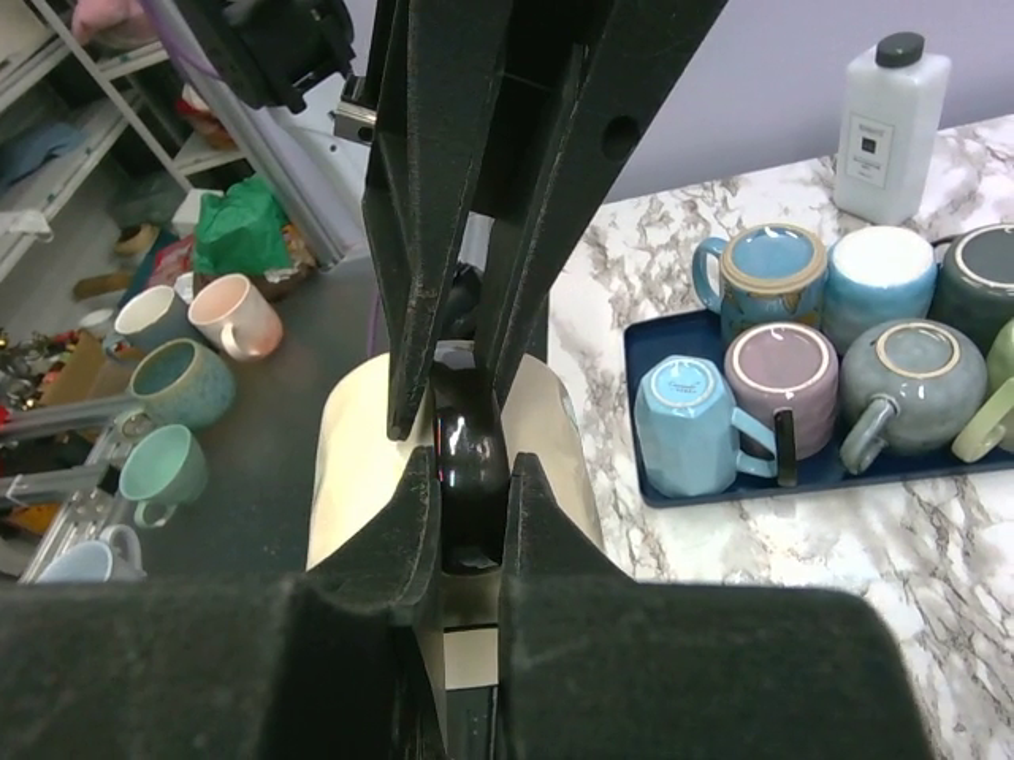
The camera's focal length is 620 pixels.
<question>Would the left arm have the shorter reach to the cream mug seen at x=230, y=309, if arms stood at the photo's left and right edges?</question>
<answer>yes</answer>
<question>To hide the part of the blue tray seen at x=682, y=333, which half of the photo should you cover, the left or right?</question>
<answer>right</answer>
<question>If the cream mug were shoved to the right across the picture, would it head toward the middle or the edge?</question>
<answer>the middle</answer>
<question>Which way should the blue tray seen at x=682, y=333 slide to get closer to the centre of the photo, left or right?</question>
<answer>left</answer>
